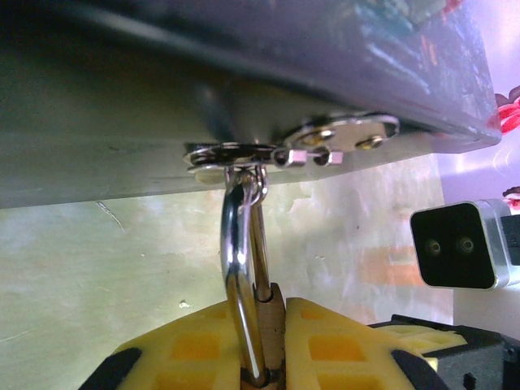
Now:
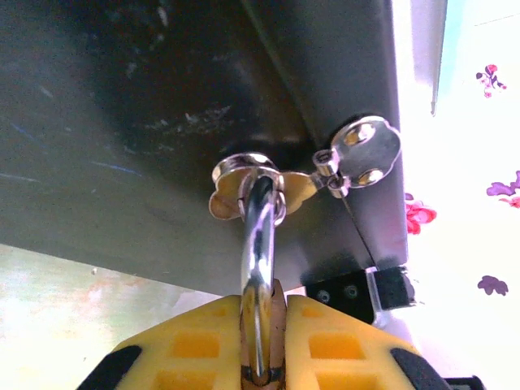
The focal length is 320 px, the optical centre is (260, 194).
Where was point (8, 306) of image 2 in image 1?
[147, 202]
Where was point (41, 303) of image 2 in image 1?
[172, 202]
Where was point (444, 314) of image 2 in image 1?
out of view
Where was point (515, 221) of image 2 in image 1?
out of view
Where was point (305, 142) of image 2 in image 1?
moved
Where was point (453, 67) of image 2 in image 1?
out of view
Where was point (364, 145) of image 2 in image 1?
moved
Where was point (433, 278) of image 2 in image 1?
out of view
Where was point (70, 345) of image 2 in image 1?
[204, 242]
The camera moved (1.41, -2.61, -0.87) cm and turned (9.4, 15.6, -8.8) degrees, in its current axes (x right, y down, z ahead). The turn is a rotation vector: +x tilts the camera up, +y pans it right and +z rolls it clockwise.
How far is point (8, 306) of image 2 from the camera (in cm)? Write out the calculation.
Match in image 1: (147, 202)
Lens distortion: small
Corrected for the turn = (147, 202) rotated by (-9.4, -15.6, 8.8) degrees = (29, 233)
Disparity in y = 233 - 306 = -73 px
Pixels from centre = 233 - 194 = 39 px
Depth = (focal length · move down - pixels from centre · move ahead) / disparity = (320 · (-2.61) - 39 · (-0.87)) / (-73) = (-835.2 - (-33.93)) / (-73) = -801.27 / (-73) = 11.0 cm
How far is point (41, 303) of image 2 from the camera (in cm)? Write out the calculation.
Match in image 1: (172, 202)
Lens distortion: small
Corrected for the turn = (172, 202) rotated by (-9.4, -15.6, 8.8) degrees = (61, 237)
Disparity in y = 237 - 303 = -66 px
Pixels from centre = 237 - 194 = 43 px
Depth = (focal length · move down - pixels from centre · move ahead) / disparity = (320 · (-2.61) - 43 · (-0.87)) / (-66) = (-835.2 - (-37.41)) / (-66) = -797.79 / (-66) = 12.1 cm
